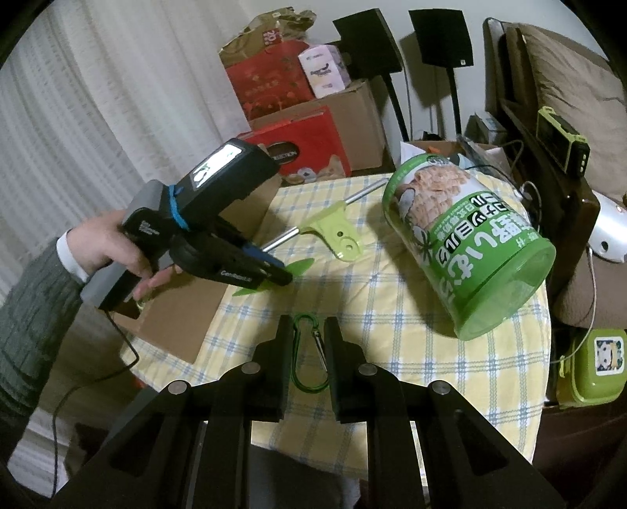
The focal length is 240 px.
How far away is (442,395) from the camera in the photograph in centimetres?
6.0

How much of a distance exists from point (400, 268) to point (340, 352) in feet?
0.594

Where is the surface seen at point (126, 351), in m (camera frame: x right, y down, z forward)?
(-0.314, 0.157, 0.312)

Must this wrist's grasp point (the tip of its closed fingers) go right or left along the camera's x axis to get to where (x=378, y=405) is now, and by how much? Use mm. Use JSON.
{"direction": "right", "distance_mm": 20}

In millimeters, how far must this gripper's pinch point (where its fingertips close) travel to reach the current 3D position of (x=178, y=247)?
108

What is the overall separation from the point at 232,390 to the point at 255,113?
796mm

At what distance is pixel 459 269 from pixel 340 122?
2.058ft

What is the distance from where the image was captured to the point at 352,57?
1.726 ft

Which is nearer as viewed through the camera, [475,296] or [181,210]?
[475,296]

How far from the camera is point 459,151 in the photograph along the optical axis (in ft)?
1.840

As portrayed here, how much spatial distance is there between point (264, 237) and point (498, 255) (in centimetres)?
31.7

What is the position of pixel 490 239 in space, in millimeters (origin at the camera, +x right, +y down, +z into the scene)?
(113, -13, 118)

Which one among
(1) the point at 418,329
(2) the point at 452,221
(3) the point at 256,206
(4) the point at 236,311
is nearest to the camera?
(2) the point at 452,221

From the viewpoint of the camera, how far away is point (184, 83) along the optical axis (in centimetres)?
44.4

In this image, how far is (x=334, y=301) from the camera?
0.251 m

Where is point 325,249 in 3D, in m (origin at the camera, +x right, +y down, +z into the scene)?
(0.023, -0.013, 0.305)

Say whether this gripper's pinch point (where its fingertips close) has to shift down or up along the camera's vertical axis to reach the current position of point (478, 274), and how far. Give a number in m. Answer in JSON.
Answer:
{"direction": "up", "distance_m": 0.028}

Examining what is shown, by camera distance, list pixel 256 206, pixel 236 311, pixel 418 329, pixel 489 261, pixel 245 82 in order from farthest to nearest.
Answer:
pixel 245 82 > pixel 256 206 > pixel 236 311 > pixel 418 329 > pixel 489 261

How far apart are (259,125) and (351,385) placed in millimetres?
787

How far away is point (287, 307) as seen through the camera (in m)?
0.268

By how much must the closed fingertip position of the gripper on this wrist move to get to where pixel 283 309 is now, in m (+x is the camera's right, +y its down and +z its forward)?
(-0.029, 0.019, 0.139)

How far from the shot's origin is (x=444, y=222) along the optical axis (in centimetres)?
15.1

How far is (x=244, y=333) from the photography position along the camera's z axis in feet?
0.864

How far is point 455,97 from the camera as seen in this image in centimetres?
60.9

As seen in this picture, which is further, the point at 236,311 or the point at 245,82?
the point at 245,82

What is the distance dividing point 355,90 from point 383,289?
575 mm

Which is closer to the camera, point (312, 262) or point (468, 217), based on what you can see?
point (468, 217)
